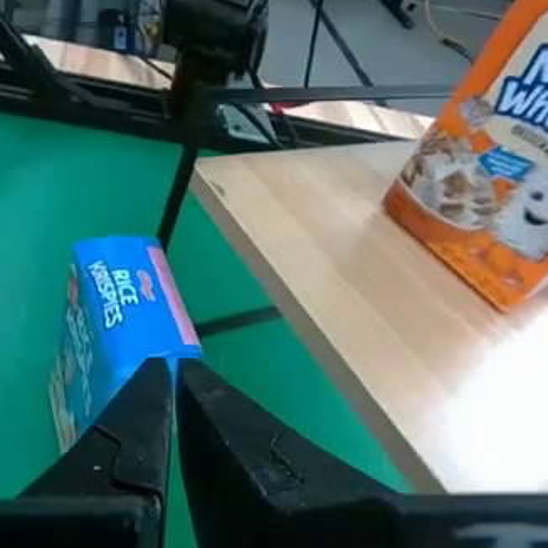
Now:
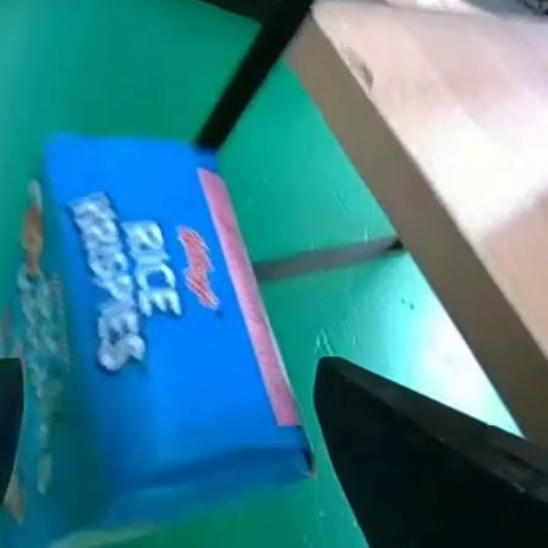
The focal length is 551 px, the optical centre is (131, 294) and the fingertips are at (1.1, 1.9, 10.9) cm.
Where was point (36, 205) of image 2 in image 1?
[73, 273]
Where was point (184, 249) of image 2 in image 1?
[139, 279]
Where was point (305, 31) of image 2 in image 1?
[194, 173]
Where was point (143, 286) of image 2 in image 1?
[121, 294]
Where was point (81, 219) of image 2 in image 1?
[93, 271]
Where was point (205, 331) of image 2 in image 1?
[150, 310]
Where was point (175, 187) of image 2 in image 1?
[136, 254]
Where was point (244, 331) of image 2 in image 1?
[168, 309]
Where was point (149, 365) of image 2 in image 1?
[124, 323]
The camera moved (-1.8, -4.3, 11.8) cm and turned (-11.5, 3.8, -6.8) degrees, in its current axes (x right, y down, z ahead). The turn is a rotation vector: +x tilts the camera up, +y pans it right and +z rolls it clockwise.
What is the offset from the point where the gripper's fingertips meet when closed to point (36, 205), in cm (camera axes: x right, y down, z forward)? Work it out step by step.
Same point in image 1: (73, 273)
Lens distortion: small
Corrected for the turn = (73, 273) rotated by (11.5, -3.8, 6.8) degrees = (43, 150)
Parallax in y = 150 − 205 = -55 px
Pixels from centre = 150 − 294 = -144 px
Depth = (focal length × move down − pixels from centre × move ahead) / parallax = (551 × (-4.3) − (-144) × 11.8) / (-55) = (-2369.3 − (-1699.2)) / (-55) = -670.1 / (-55) = 12.2 cm
Right of the camera = (x − centre x) × depth / focal length = (36 − 131) × 12.2 / 551 = -2.1 cm
Down from the camera = (y − centre y) × depth / focal length = (205 − 294) × 12.2 / 551 = -2.0 cm
From the fingertips = (right, down, depth) − fingertips = (-2.1, -2.0, 12.2) − (1.1, 1.9, 10.9) = (-3.2, -3.9, 1.3) cm
Between the fingers? no
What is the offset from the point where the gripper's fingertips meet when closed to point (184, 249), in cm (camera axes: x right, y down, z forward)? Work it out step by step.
Same point in image 1: (139, 279)
Lens distortion: small
Corrected for the turn = (139, 279) rotated by (11.5, -3.8, 6.8) degrees = (111, 165)
Parallax in y = 165 − 249 = -84 px
Pixels from centre = 165 − 294 = -129 px
Depth = (focal length × move down − pixels from centre × move ahead) / parallax = (551 × (-4.3) − (-129) × 11.8) / (-84) = (-2369.3 − (-1522.2)) / (-84) = -847.1 / (-84) = 10.1 cm
Right of the camera = (x − centre x) × depth / focal length = (184 − 131) × 10.1 / 551 = 1.0 cm
Down from the camera = (y − centre y) × depth / focal length = (249 − 294) × 10.1 / 551 = -0.8 cm
From the fingertips = (right, down, depth) − fingertips = (1.0, -0.8, 10.1) − (1.1, 1.9, 10.9) = (-0.1, -2.7, -0.8) cm
Between the fingers? no
